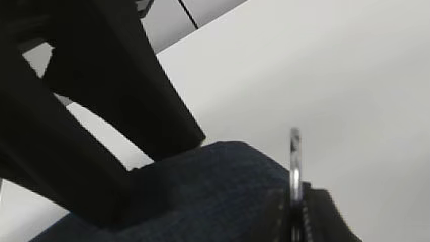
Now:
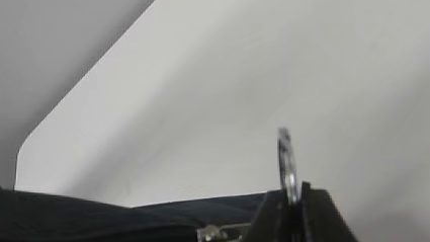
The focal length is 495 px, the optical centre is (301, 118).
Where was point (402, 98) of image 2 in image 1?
out of view
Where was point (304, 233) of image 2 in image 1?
on the gripper
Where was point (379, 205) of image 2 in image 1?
out of view
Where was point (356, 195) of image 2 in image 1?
out of view
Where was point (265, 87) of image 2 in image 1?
[314, 153]
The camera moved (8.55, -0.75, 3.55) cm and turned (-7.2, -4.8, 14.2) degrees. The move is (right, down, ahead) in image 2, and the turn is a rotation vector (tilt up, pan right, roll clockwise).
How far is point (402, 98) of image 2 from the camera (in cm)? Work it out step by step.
Same point in image 1: out of view, so can't triangulate
Estimated depth ≈ 33.7 cm
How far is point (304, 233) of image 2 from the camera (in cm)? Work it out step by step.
Same point in image 1: it moves with the camera, so can't triangulate
Estimated depth ≈ 9.7 cm
